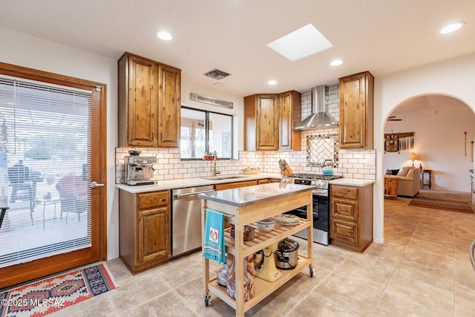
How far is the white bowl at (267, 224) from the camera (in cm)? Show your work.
Edge pixels: (257, 227), (275, 221)
True size: about 17.8 cm
Size in pixels = sqrt((275 - 257)^2 + (227 - 221)^2) = 19 px
Focal length: about 220 px
Depth = focal length * true size / size in pixels = 220 * 17.8 / 19 = 206.1 cm
